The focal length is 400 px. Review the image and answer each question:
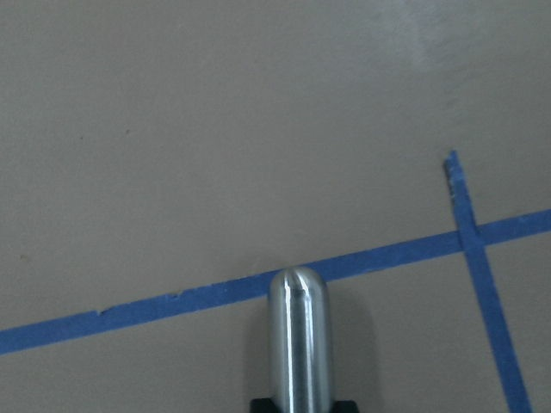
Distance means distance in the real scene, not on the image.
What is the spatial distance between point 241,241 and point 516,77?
156 mm

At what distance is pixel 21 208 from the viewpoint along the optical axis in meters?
0.184

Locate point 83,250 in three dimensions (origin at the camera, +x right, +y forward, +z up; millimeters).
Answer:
(-87, 180, -19)

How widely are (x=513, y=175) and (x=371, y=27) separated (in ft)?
0.327

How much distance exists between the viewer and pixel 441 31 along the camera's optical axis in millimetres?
200

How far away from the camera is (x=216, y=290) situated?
0.177 m

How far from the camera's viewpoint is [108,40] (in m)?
0.199

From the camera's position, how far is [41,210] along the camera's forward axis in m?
0.184

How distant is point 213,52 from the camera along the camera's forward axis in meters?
0.199

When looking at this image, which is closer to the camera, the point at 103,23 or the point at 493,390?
the point at 493,390

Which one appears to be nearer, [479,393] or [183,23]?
[479,393]

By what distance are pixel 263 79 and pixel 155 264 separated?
0.102 m

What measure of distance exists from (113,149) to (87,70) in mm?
44

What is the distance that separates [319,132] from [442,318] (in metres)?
0.100

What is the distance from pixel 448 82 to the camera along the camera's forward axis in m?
0.194

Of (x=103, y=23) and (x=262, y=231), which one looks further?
(x=103, y=23)

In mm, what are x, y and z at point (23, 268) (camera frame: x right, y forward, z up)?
(-113, 179, -26)

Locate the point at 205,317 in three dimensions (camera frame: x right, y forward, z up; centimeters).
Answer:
(-3.1, 17.5, -4.7)

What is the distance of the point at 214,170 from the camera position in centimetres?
18.8

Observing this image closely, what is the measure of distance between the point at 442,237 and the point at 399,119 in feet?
0.194

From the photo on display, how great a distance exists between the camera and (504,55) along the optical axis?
198 mm
